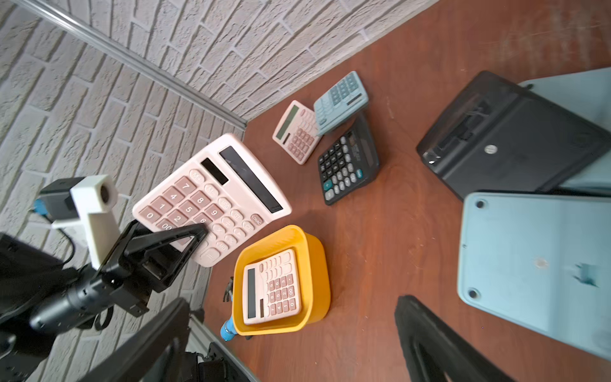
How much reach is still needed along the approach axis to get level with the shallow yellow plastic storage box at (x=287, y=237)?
29.1 cm
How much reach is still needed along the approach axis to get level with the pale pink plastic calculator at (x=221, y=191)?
18.3 cm
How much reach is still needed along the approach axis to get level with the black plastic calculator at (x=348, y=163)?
31.9 cm
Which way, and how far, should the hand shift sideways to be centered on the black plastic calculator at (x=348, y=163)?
right: 9.9 cm
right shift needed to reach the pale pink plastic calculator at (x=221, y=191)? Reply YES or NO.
NO
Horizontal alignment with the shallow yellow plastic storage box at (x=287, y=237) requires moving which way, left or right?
left
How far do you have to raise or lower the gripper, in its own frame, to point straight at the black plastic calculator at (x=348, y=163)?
down: 5.5 cm
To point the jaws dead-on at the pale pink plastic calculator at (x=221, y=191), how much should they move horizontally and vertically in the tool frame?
left: 9.7 cm; down: 4.1 cm
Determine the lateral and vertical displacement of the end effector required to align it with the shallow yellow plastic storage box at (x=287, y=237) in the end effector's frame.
left: 1.9 cm; down: 19.7 cm
